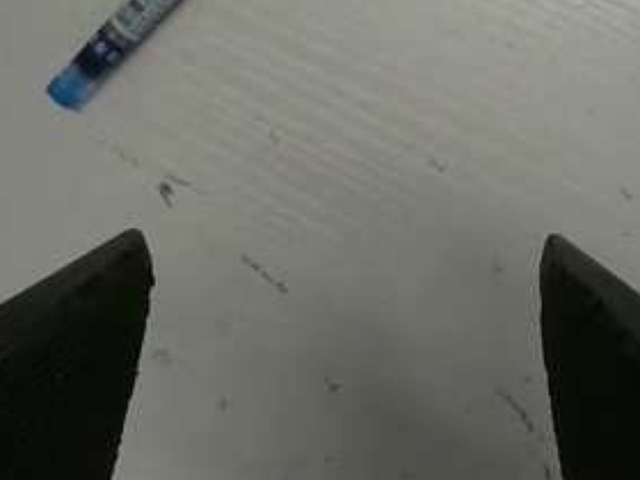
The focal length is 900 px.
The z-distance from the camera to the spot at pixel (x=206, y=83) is 25.1 centimeters.
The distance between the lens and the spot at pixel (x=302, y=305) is 25.8 centimeters.
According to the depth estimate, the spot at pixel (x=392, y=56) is 23.9 centimeters from the camera.
